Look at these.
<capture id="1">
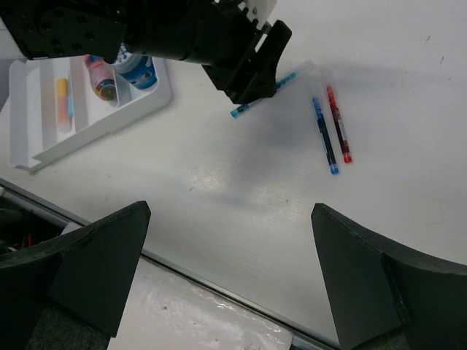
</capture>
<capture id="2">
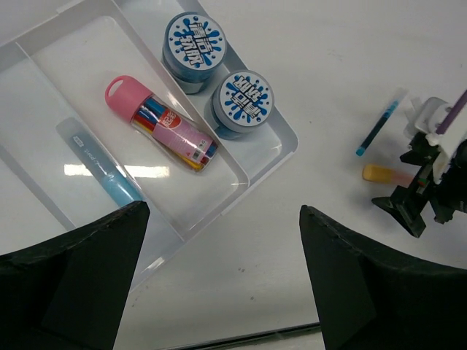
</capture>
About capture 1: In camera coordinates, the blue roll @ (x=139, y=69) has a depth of 473 mm.
